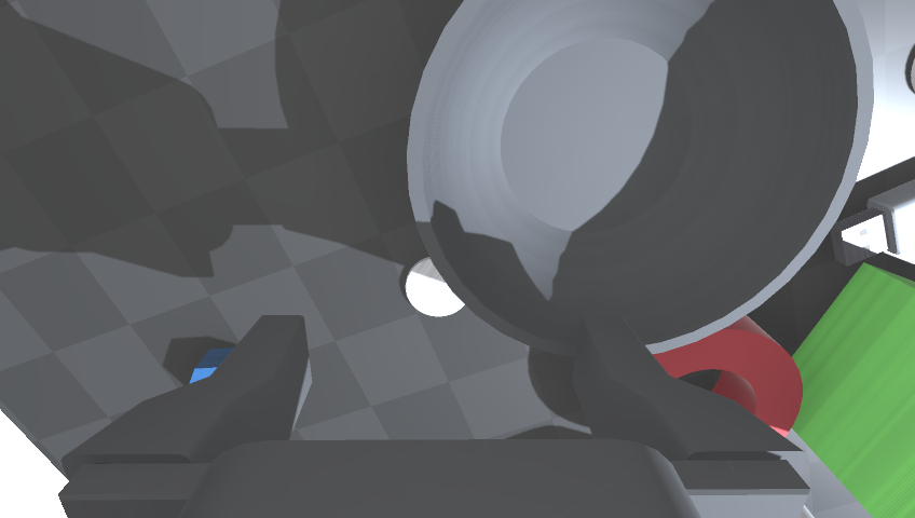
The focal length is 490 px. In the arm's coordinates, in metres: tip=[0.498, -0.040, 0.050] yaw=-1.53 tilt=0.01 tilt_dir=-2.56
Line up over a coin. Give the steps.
Coin: at (431, 290)
Going straight down, the gripper lands at: (443, 290)
Error right in the picture ≈ -0.004 m
Error up in the picture ≈ 0.000 m
Picture right, in the arm's axes = (cos(yaw), sin(yaw)) = (cos(-1.53), sin(-1.53)) = (0.041, -0.999)
Picture up, in the arm's axes = (-sin(yaw), cos(yaw)) = (0.999, 0.041)
Move = error right × picture right + error up × picture up = -0.004 × (0.041, -0.999) + 0.000 × (0.999, 0.041) = (0.000, 0.004) m
Goal = tip + move = (0.498, -0.040) + (0.000, 0.004) = (0.498, -0.036) m
Distance to move = √(0.000² + 0.004²) = 0.004 m
Lined up before moving (within 0.02 m)? 0.004 < 0.02, so yes
